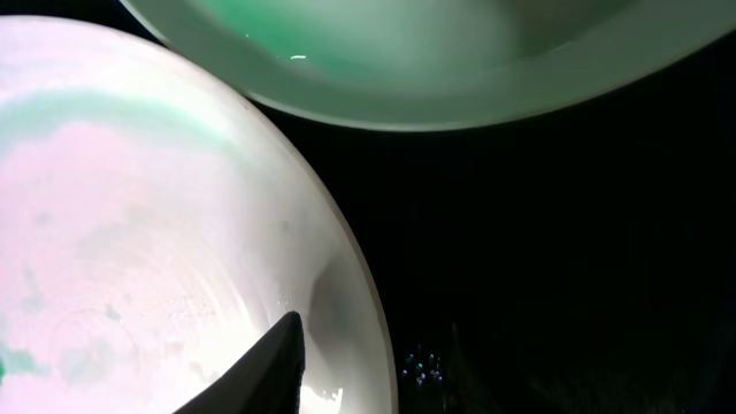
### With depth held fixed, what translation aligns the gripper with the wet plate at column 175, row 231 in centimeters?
5.7cm left and 1.7cm up in the end effector's frame.

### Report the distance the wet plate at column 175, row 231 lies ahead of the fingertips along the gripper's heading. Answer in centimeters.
About 2.7cm, forward only.

